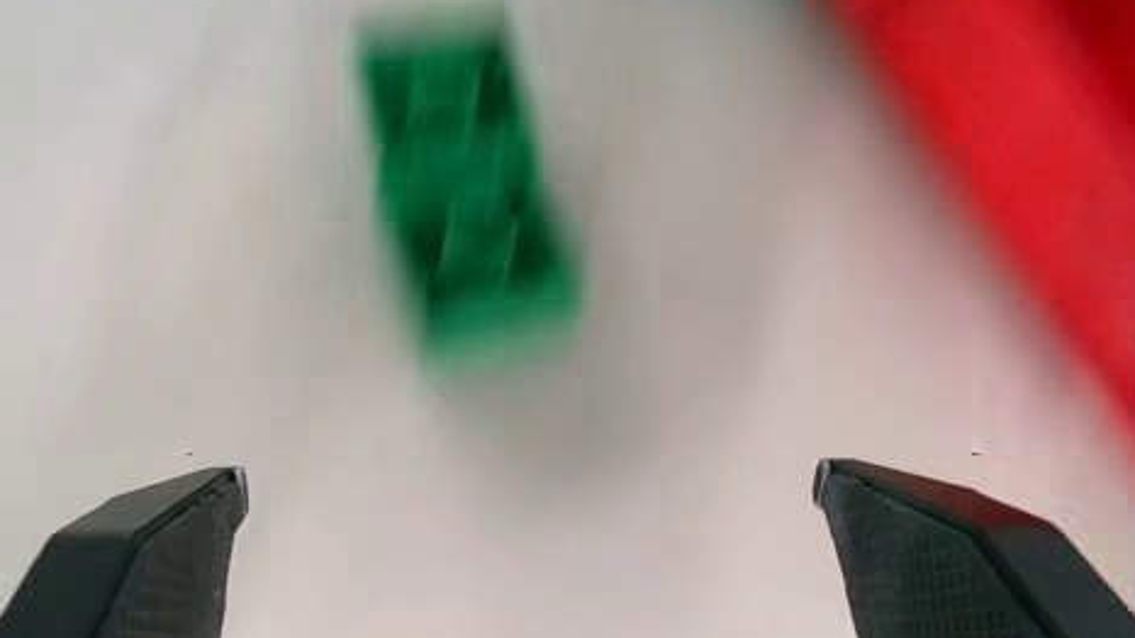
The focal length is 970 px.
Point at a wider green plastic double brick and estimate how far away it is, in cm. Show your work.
Position in the image: (463, 198)
Edges: (381, 204), (537, 158)
Apparent span = sqrt((537 - 381)**2 + (204 - 158)**2) = 163 px
Actual span ~ 3.2 cm
Depth = focal length * actual span / apparent span = 970 * 3.2 / 163 = 19.0 cm
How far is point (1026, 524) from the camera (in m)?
0.076
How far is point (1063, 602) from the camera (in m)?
0.068
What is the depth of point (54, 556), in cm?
7.3
